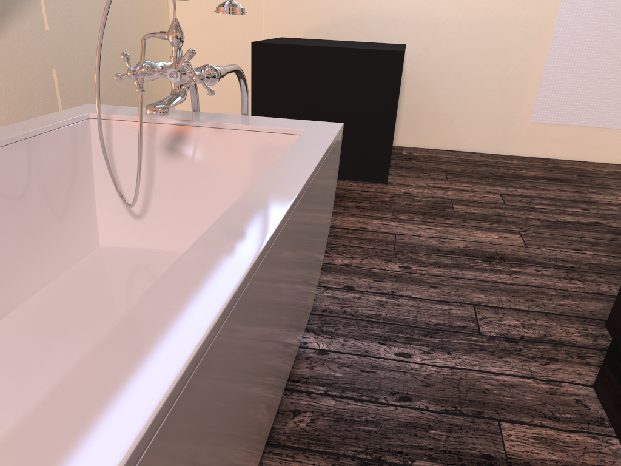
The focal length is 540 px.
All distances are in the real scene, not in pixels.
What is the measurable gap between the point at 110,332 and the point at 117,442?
0.49 feet

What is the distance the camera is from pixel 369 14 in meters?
3.97

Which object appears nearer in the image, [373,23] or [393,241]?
[393,241]

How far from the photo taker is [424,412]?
4.71 feet

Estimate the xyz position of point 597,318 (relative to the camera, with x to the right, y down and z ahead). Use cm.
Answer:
(103, 23, 192)

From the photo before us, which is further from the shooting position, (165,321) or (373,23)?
(373,23)

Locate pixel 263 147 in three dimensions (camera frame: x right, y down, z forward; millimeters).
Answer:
(-130, -297, 1486)

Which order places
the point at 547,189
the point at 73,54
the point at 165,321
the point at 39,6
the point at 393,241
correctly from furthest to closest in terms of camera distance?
1. the point at 547,189
2. the point at 73,54
3. the point at 39,6
4. the point at 393,241
5. the point at 165,321

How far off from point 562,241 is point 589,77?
1.94 m

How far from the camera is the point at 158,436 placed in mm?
435

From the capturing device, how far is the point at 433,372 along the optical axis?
5.22 feet

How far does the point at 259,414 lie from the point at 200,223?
2.51 feet

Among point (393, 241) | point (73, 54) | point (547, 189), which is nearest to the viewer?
point (393, 241)

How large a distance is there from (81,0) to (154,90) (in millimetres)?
1052

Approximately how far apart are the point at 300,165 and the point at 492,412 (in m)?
0.86

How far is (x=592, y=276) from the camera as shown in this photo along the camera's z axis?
7.36 feet

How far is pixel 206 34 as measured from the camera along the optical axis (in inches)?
166

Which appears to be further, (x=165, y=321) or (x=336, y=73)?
(x=336, y=73)

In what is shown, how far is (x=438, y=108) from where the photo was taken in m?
4.15

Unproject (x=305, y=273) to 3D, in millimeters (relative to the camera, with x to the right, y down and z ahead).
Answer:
(-12, 44, 1209)

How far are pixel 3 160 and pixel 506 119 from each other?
3.72 m

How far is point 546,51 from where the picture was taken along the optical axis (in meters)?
3.86

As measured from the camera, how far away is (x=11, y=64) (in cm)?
258
